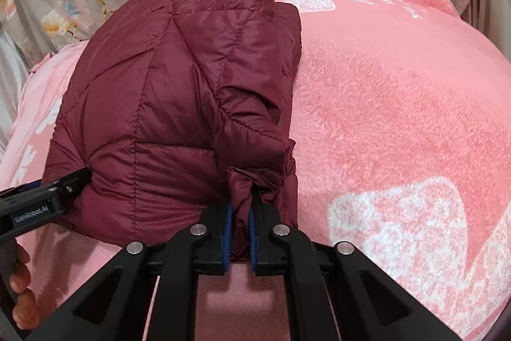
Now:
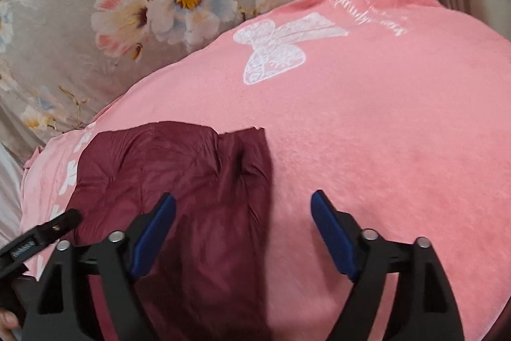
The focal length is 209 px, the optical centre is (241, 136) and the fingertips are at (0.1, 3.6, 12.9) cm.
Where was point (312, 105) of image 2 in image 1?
[337, 31]
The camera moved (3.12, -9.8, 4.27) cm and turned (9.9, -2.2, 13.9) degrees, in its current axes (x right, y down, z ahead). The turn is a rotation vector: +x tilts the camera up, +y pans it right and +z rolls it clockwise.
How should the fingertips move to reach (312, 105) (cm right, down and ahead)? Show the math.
Same point in image 1: (337, 31)
Lens distortion: too large to triangulate
Estimated depth ≈ 22.1 cm
Right of the camera ≈ 7.9 cm
Down from the camera ≈ -3.4 cm
From the fingertips = (right, down, depth) - fingertips = (7.9, -3.4, 22.1) - (0.1, 3.6, 12.9) = (7.8, -7.0, 9.2) cm
Would closing now pinch that exact spot? no
